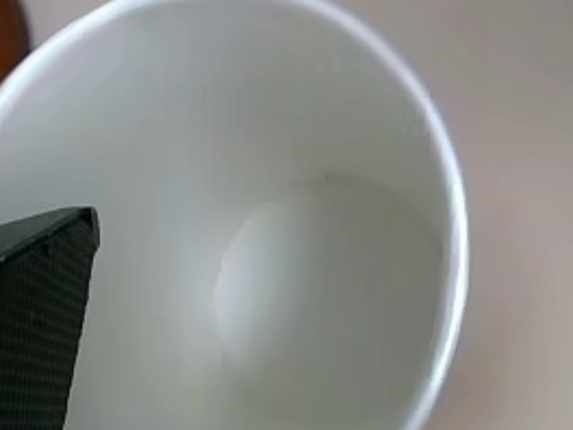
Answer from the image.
How far is it from the spot at (33, 3) over to the spot at (189, 211) (cm)? Number only.
Answer: 9.1
The spot at (261, 350): less than 10 centimetres from camera?
Answer: no
From this vantage point, how far off is the spot at (189, 211) (cm)? Number only.
Answer: 17.7
Tell me whether the spot at (285, 209) is closer to the camera than the spot at (53, 420).
Answer: no
